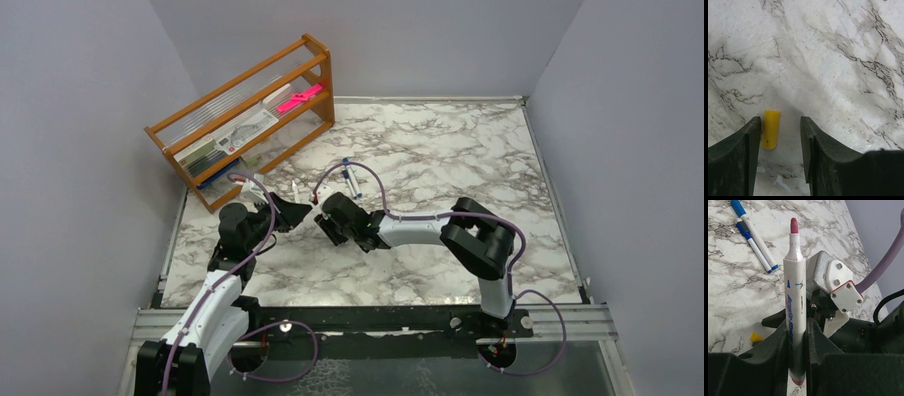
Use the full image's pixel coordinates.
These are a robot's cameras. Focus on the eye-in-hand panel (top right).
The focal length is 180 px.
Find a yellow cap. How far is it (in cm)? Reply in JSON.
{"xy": [770, 129], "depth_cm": 15.1}
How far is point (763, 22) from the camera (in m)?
0.148
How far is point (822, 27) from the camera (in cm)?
15.1
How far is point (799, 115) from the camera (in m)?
0.155
